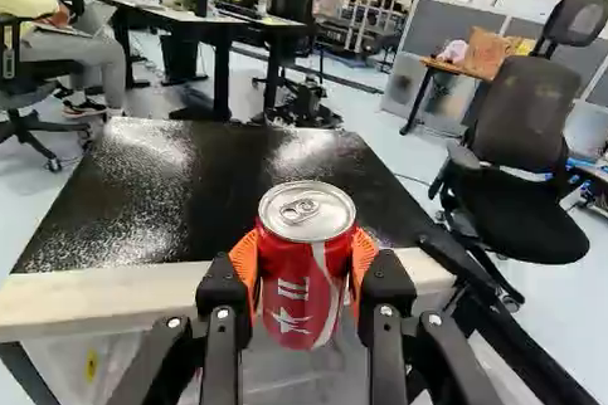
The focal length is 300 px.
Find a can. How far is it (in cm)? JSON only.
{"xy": [306, 216], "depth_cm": 16.9}
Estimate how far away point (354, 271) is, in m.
0.15
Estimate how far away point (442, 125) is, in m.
3.35
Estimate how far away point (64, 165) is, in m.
1.64
